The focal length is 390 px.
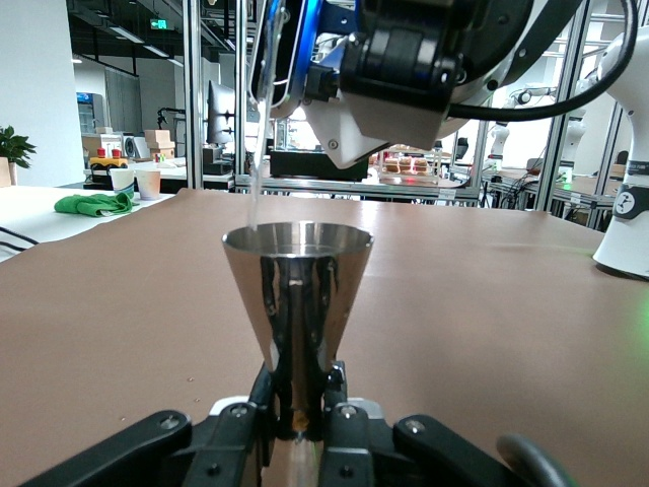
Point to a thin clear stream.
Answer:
[260,152]

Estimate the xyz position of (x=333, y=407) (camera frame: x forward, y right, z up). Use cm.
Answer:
(12.4, 0.2, -5.0)

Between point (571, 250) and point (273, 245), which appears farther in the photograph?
point (571, 250)

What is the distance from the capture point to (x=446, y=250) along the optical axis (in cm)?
76.6

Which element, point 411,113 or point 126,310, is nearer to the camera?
point 411,113

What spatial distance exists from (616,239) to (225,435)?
76.9cm

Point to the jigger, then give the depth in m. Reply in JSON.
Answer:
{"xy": [298, 289], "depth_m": 0.100}

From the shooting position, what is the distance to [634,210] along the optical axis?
635 mm

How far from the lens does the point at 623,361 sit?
0.384m

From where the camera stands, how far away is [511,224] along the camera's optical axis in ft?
3.440

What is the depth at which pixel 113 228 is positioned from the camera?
2.553ft

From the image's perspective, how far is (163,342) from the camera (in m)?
0.371

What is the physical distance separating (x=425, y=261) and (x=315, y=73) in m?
0.499

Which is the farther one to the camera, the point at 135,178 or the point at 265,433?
the point at 135,178

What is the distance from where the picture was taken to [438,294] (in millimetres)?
535

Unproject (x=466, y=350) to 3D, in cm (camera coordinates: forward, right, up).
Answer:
(39.0, 13.9, -10.2)

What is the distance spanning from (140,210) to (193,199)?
8.49 inches

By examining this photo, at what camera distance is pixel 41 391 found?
0.292m
